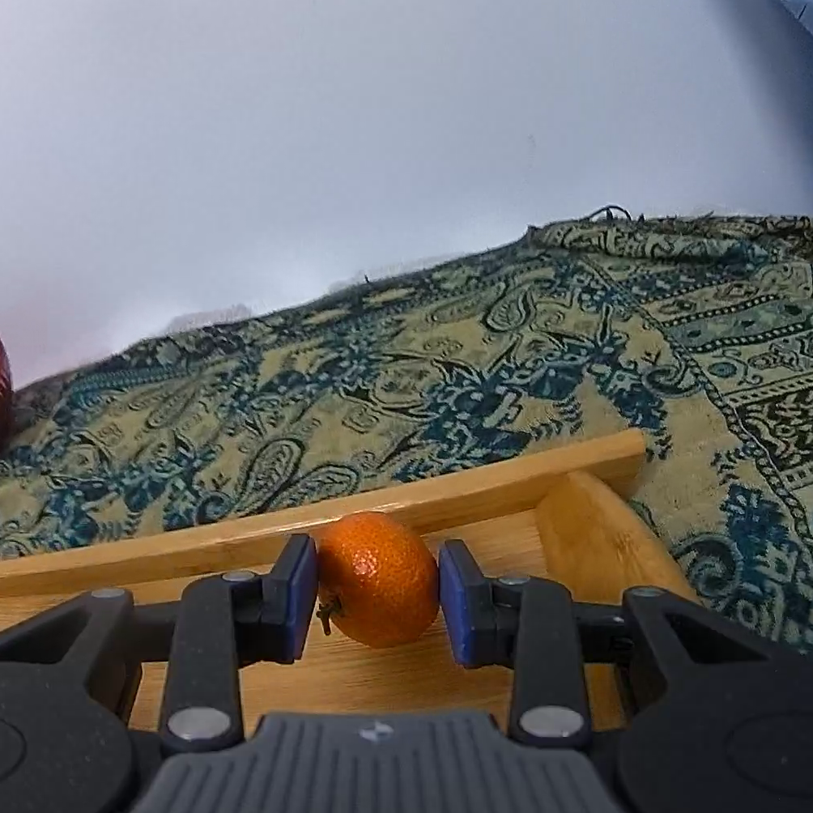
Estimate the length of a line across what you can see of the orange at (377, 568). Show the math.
True span: about 3.4 cm
Endpoints: (377, 512), (379, 647)
Apparent span = sqrt((379 - 377)^2 + (647 - 512)^2) = 135 px
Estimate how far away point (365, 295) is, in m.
0.454
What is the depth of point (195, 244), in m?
0.527
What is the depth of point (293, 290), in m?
0.546
